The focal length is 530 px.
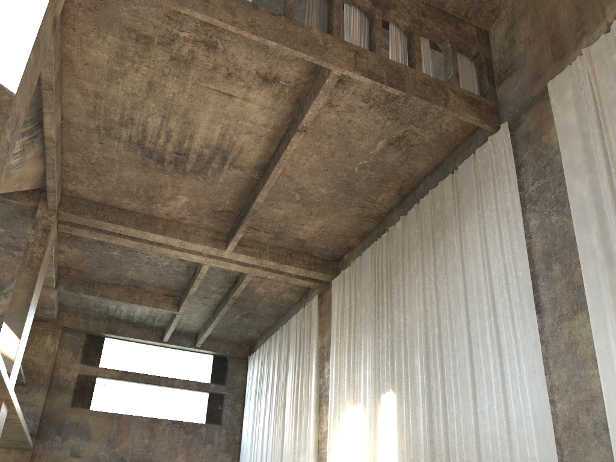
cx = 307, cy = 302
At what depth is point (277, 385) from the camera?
19495mm

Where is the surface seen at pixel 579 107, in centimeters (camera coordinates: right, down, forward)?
(431, -309, 839)

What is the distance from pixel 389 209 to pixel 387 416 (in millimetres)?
5480

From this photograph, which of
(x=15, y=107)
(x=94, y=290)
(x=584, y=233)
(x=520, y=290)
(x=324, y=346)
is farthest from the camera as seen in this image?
(x=94, y=290)

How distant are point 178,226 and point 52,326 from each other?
975 cm

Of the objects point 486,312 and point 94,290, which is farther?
point 94,290

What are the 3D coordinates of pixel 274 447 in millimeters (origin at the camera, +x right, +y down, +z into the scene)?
(-1160, 5030, 18366)

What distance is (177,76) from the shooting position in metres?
10.2

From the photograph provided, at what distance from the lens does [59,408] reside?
20729mm

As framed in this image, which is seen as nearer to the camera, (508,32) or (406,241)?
(508,32)

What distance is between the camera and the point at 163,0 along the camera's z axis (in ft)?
26.7

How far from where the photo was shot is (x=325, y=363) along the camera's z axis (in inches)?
636

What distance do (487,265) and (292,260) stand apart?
7517mm

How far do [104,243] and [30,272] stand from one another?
3.61 m

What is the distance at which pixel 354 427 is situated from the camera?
43.6ft

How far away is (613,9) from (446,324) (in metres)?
5.89

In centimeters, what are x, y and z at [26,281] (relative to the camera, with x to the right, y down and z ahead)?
(-685, -52, 1285)

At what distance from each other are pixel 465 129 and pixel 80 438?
1787 cm

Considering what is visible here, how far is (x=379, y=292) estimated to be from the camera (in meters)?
13.4

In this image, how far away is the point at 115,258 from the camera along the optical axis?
56.6 feet

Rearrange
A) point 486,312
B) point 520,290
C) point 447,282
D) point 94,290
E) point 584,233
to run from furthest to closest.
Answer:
point 94,290, point 447,282, point 486,312, point 520,290, point 584,233

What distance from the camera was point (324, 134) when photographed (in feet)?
37.8

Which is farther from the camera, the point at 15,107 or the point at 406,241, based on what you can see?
the point at 406,241
